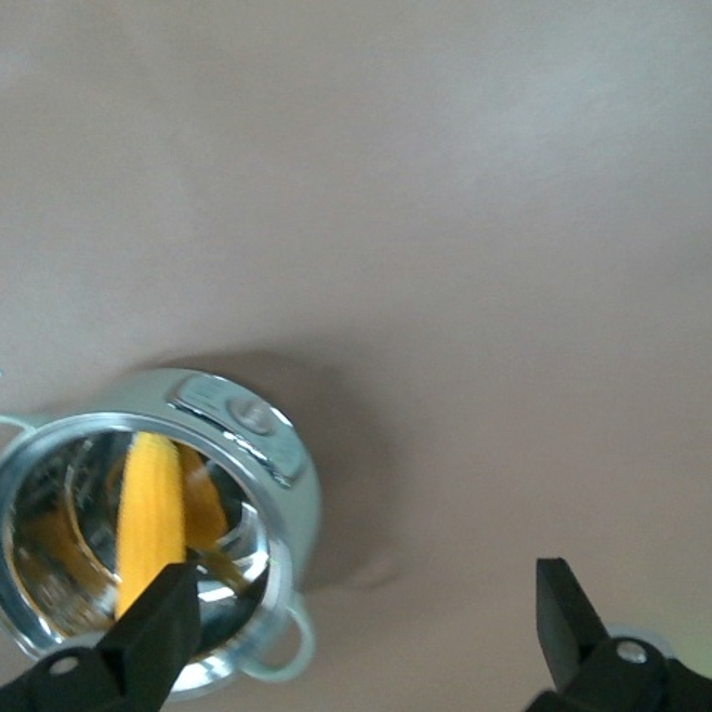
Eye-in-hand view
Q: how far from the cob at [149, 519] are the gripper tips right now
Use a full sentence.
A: From the end effector fingertips to the cob at [149, 519] it is 36.2 cm.
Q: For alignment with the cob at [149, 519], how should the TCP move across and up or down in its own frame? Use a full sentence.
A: The in-plane displacement from the gripper axis to the cob at [149, 519] amounts to 19.5 cm left and 10.4 cm down.
